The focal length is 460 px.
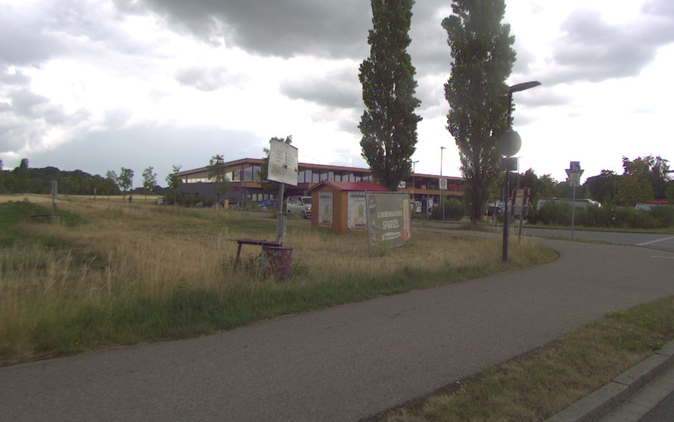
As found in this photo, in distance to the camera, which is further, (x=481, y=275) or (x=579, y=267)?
(x=579, y=267)

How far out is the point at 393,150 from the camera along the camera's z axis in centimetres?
2963

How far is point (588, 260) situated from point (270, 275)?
29.3 feet

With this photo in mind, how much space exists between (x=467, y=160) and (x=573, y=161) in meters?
5.68

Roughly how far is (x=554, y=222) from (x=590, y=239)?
13277mm

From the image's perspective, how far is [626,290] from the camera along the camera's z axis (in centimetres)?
771

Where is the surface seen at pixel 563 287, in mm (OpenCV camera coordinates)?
(3960, 1271, 8021)

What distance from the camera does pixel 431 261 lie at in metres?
11.1

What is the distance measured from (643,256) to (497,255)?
5.06 metres

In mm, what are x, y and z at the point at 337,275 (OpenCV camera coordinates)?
(13, 1124, 8407)

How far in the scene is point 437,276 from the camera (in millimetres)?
8779

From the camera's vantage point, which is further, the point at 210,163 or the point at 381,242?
the point at 210,163

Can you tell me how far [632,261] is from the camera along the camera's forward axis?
1152cm

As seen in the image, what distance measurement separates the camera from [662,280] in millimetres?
8848

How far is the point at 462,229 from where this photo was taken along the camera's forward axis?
2203cm

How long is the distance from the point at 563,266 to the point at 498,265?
5.57 ft

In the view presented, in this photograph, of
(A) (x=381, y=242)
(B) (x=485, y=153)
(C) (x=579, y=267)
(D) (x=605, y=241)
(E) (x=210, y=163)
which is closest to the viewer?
(C) (x=579, y=267)

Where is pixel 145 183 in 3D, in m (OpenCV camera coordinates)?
(-30.59, -4.24, 74.37)

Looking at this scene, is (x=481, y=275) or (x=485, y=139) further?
(x=485, y=139)

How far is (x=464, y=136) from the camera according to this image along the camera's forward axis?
2391 cm

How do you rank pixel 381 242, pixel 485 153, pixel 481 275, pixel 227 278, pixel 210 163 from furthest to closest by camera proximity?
pixel 210 163 → pixel 485 153 → pixel 381 242 → pixel 481 275 → pixel 227 278

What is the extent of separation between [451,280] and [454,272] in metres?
0.67

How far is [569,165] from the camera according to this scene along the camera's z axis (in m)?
19.4
